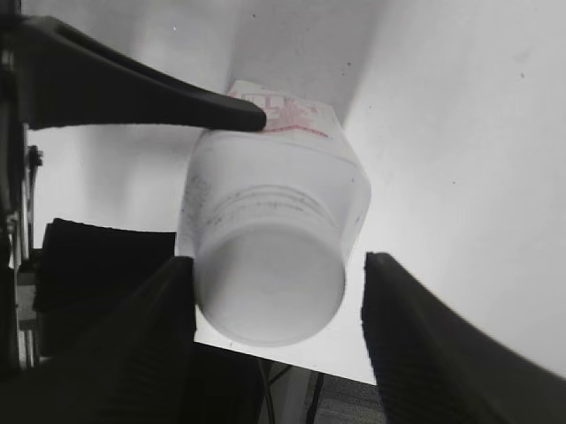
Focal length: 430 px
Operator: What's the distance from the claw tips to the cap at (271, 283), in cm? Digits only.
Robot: 1.5
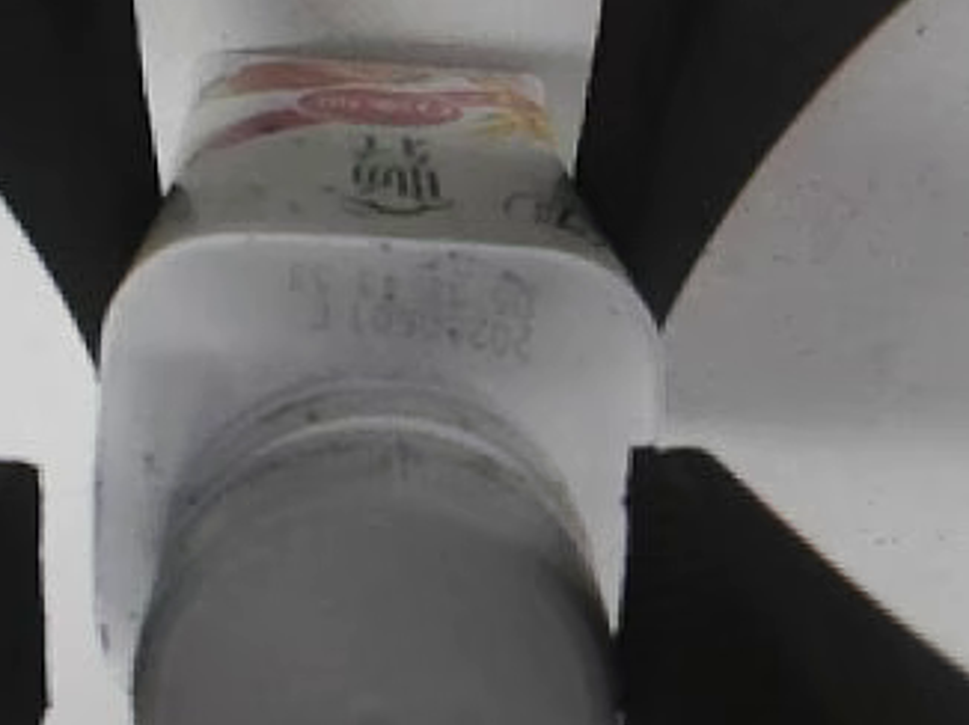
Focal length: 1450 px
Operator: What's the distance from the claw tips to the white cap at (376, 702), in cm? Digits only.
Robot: 1.1
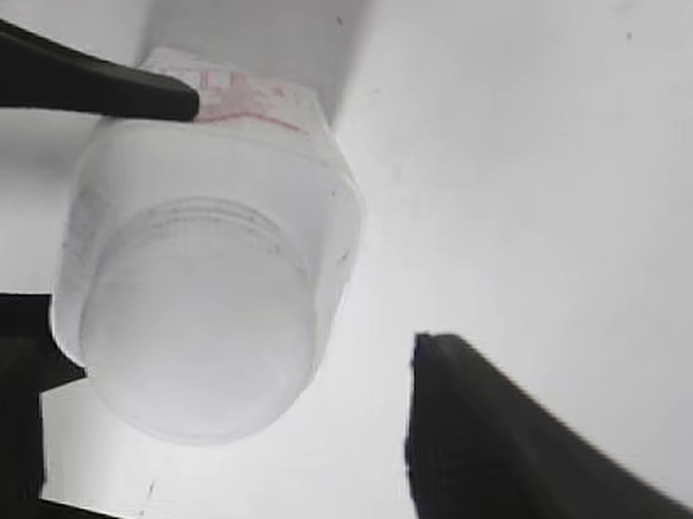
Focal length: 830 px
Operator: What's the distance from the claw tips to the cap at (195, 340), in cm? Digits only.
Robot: 1.3
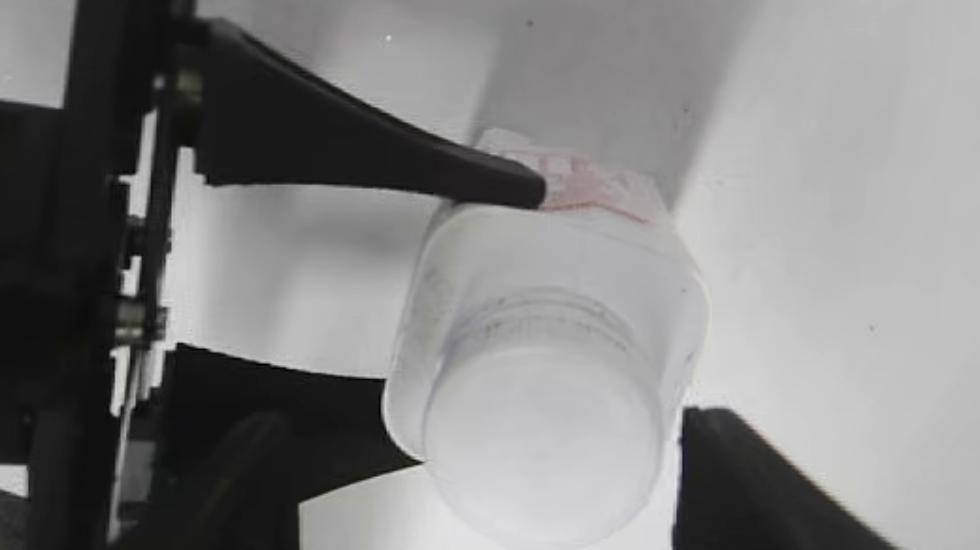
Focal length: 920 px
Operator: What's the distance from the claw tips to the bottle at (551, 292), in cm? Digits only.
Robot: 4.7
